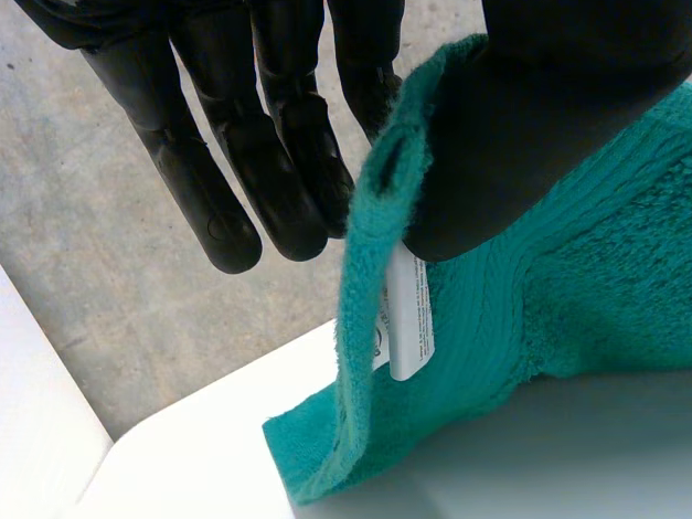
Estimate the distance between the camera and pixel <167, 380>. Answer in inches. Answer: 23.2
distance camera pixel <64, 120>
Answer in inches. Answer: 19.4
Tell me if pixel <156, 242> is nearer to the camera than 12 inches. Answer: No
I'm wondering how far pixel <153, 350> is from pixel <43, 205>. Answer in inches. Answer: 8.7
If you measured straight from pixel <156, 242> to pixel <64, 120> with a ruler, what would you get? Answer in inches. Answer: 6.6
distance from pixel <167, 380> to pixel <145, 292>? Answer in inches. Answer: 5.0
Tell me how far into the scene pixel <145, 292> sits, measured from the camera. Answer in inches. Answer: 22.1
